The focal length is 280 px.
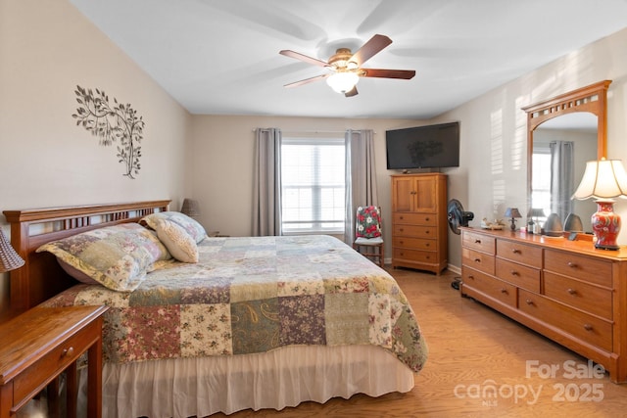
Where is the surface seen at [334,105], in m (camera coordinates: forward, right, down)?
(3.98, 0.30, -1.48)

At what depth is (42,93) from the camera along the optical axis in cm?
163

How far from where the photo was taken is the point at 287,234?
4.64 m

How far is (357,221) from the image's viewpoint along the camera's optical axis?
4.53 m

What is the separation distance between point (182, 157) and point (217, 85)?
1266mm

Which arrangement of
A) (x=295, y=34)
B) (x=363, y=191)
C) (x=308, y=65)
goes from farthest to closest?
(x=363, y=191), (x=308, y=65), (x=295, y=34)

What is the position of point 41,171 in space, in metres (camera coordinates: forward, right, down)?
(1.64, -1.59, -0.22)

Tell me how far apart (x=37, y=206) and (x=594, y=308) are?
3579mm

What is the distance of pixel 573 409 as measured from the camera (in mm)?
1605

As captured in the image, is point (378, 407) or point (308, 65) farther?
point (308, 65)

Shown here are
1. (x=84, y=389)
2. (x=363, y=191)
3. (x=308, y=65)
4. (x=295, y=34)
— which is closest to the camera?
(x=84, y=389)

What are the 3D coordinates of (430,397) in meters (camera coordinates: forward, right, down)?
(1.69, 0.71, 1.15)

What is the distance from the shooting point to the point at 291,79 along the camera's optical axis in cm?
311

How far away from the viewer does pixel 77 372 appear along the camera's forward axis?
4.71 feet

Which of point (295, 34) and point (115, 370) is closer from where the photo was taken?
point (115, 370)

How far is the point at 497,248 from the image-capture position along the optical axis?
2781mm

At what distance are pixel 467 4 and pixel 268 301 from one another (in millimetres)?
2332

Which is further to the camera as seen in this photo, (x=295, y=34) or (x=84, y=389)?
(x=295, y=34)

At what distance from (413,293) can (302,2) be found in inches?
125

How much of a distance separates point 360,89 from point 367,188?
1687mm

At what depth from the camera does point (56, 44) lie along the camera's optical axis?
1.73m

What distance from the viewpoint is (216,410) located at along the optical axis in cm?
155

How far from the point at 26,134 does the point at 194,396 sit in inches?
67.5
